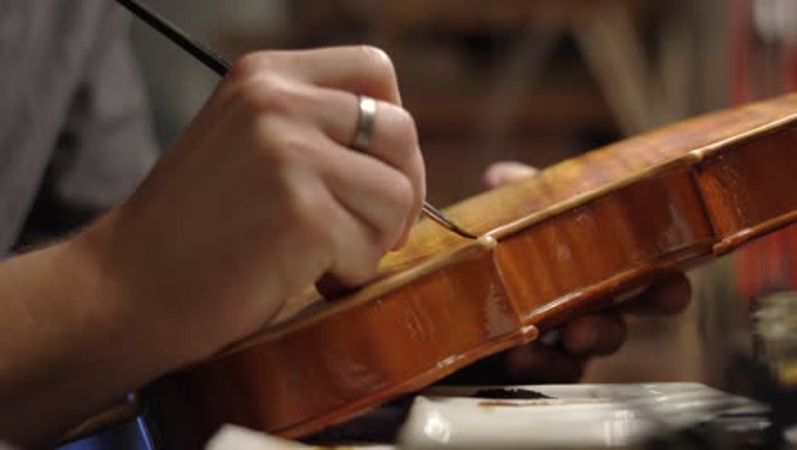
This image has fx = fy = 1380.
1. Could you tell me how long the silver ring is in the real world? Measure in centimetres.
~1.9 cm
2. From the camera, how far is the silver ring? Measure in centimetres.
~48.9 cm
